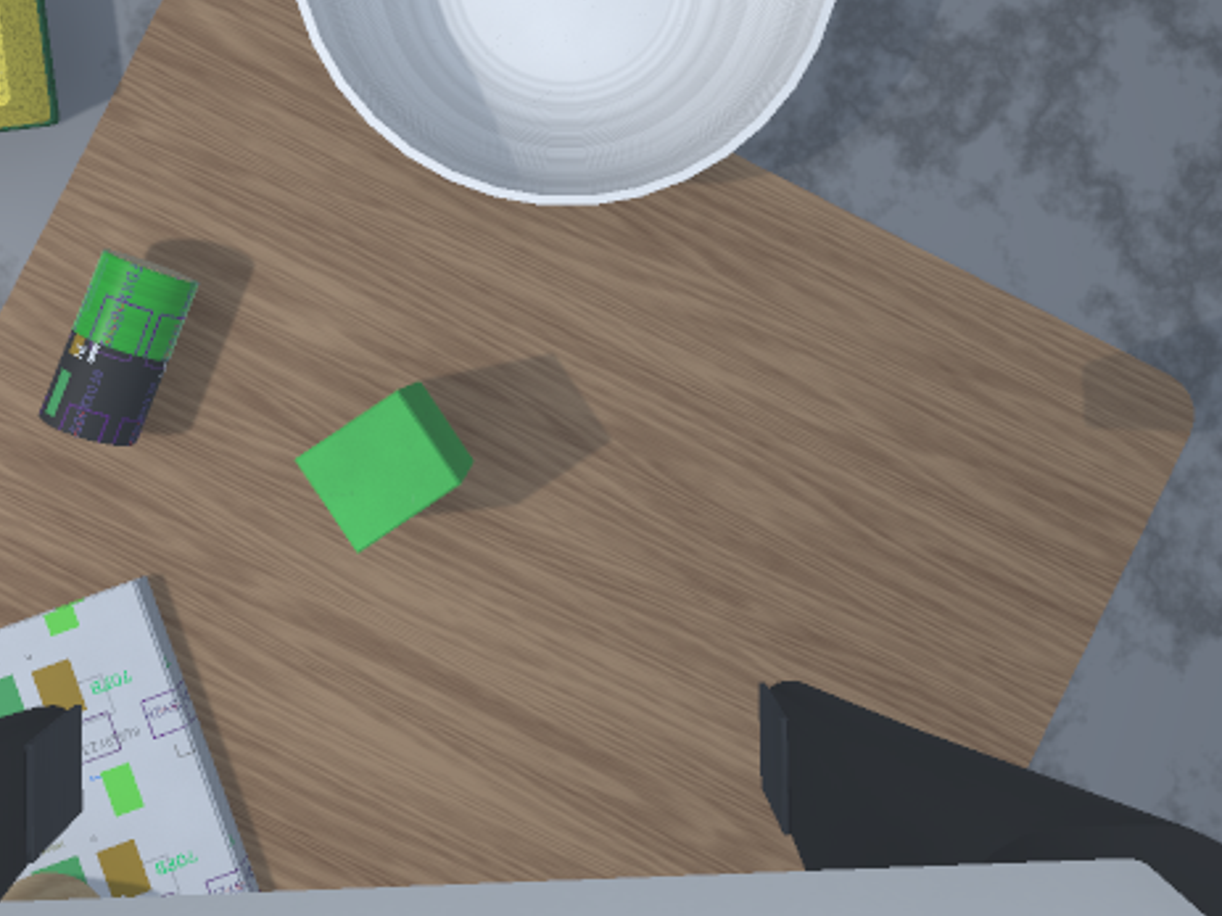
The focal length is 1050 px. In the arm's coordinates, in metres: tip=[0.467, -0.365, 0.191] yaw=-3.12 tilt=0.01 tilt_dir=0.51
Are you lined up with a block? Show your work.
Block: at (386, 465)
Spot straight below the gripper: (501, 492)
Error right in the picture ~ -0.033 m
Error up in the picture ~ 0.019 m
Picture right, in the arm's axes = (cos(yaw), sin(yaw)) = (cos(-3.12), sin(-3.12)) = (-1.000, -0.022)
Picture up, in the arm's axes = (-sin(yaw), cos(yaw)) = (0.022, -1.000)
Move = error right * picture right + error up * picture up = -0.033 * (-1.000, -0.022) + 0.019 * (0.022, -1.000) = (0.033, -0.018) m
Goal = tip + move = (0.467, -0.365) + (0.033, -0.018) = (0.500, -0.383) m
Distance to move = sqrt(0.033**2 + (-0.018)**2) = 0.038 m
Lined up (within 0.02 m)? 0.038 >= 0.02, so no
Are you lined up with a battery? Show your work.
Battery: at (117, 349)
Spot straight below the gripper: (501, 492)
Error right in the picture ~ -0.125 m
Error up in the picture ~ 0.057 m
Picture right, in the arm's axes = (cos(yaw), sin(yaw)) = (cos(-3.12), sin(-3.12)) = (-1.000, -0.022)
Picture up, in the arm's axes = (-sin(yaw), cos(yaw)) = (0.022, -1.000)
Move = error right * picture right + error up * picture up = -0.125 * (-1.000, -0.022) + 0.057 * (0.022, -1.000) = (0.126, -0.054) m
Goal = tip + move = (0.467, -0.365) + (0.126, -0.054) = (0.593, -0.419) m
Distance to move = sqrt(0.126**2 + (-0.054)**2) = 0.137 m
Lined up (within 0.02 m)? 0.137 >= 0.02, so no
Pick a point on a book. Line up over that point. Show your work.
Book: at (130, 740)
Spot straight below the gripper: (501, 492)
Error right in the picture ~ -0.132 m
Error up in the picture ~ -0.082 m
Picture right, in the arm's axes = (cos(yaw), sin(yaw)) = (cos(-3.12), sin(-3.12)) = (-1.000, -0.022)
Picture up, in the arm's axes = (-sin(yaw), cos(yaw)) = (0.022, -1.000)
Move = error right * picture right + error up * picture up = -0.132 * (-1.000, -0.022) + (-0.082) * (0.022, -1.000) = (0.130, 0.085) m
Goal = tip + move = (0.467, -0.365) + (0.130, 0.085) = (0.597, -0.280) m
Distance to move = sqrt(0.130**2 + 0.085**2) = 0.155 m
Already lined up (within 0.02 m)? 0.155 >= 0.02, so no
